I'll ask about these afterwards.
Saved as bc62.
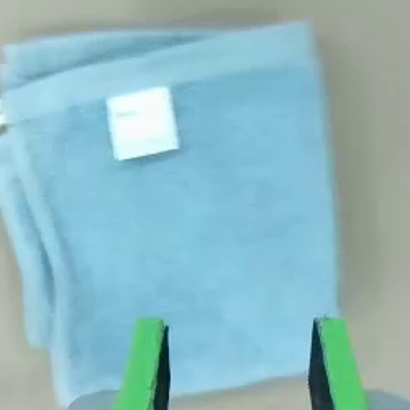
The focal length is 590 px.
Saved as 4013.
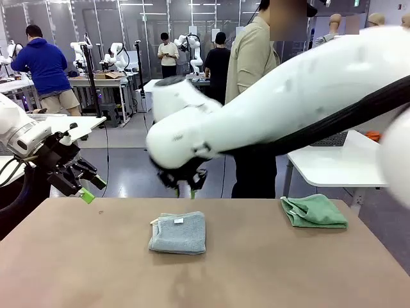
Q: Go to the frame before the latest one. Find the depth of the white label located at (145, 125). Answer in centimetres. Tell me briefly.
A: Depth: 29.4 cm.
